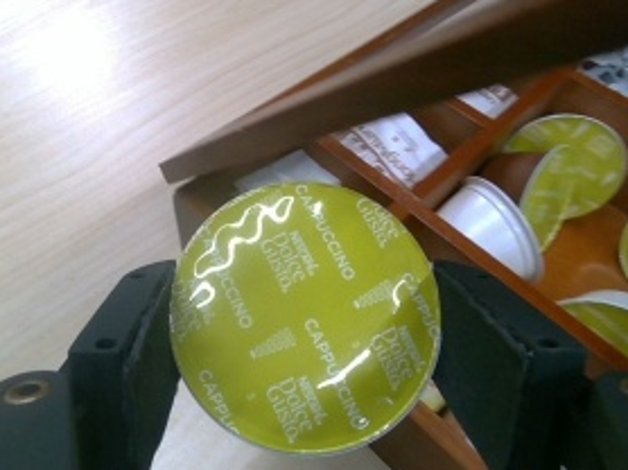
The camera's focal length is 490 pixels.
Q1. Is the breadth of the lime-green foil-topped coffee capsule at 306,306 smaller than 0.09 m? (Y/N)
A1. Y.

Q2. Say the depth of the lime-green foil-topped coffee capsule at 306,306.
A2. The camera is 3.5 in from the lime-green foil-topped coffee capsule at 306,306.

